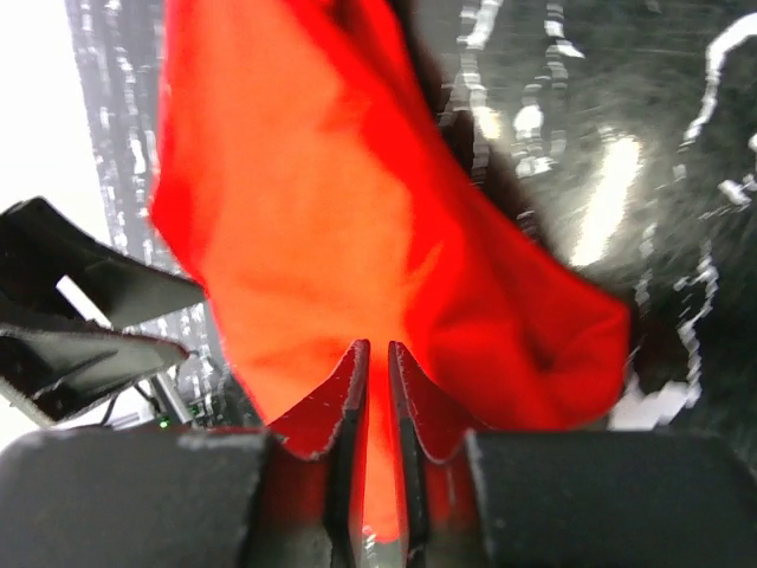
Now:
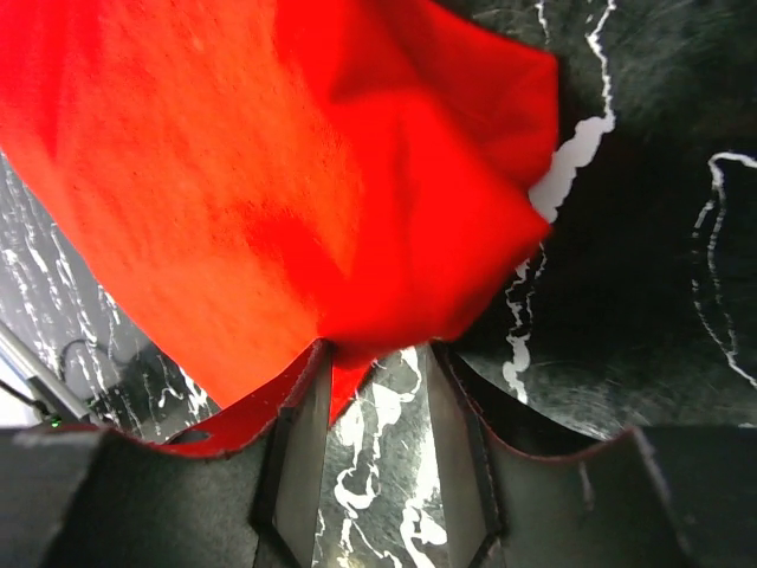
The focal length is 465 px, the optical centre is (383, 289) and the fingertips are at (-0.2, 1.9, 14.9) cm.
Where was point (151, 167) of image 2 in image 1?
[287, 299]
